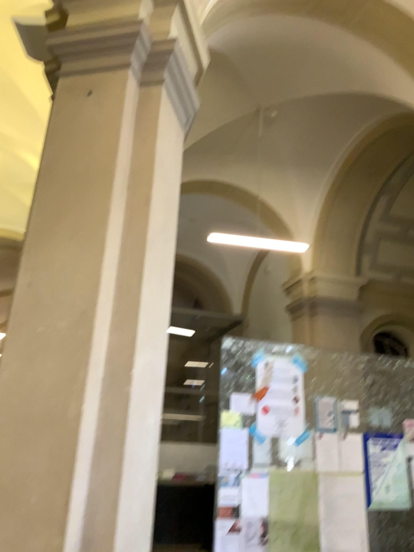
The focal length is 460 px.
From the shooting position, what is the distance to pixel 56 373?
250 cm

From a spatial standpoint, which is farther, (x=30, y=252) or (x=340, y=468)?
(x=340, y=468)

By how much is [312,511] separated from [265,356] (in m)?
1.24

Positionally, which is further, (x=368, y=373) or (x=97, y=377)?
(x=368, y=373)

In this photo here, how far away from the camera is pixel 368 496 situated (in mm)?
3791

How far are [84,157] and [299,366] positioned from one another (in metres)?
2.43

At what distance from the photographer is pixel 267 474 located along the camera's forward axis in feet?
11.8

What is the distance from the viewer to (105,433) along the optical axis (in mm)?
2510

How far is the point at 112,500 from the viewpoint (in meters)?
2.42

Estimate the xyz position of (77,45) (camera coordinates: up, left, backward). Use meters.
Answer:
(1.63, 0.93, -3.29)

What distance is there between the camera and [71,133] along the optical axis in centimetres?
311

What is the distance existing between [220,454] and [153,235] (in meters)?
1.83

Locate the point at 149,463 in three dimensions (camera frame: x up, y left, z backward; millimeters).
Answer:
(-1140, 356, -2785)

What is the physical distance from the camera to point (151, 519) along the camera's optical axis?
9.09 feet

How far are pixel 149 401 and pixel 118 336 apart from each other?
45cm

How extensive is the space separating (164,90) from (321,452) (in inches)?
123

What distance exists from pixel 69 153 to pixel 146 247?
0.83 meters

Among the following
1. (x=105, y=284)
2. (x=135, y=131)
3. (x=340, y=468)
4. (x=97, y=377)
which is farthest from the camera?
(x=340, y=468)

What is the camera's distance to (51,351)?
2557 millimetres

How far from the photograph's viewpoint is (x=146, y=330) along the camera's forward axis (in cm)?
289

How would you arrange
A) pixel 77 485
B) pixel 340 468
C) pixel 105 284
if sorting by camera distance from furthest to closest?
pixel 340 468, pixel 105 284, pixel 77 485

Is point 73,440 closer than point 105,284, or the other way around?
point 73,440

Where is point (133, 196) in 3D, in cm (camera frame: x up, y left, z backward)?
(51, 48, -301)
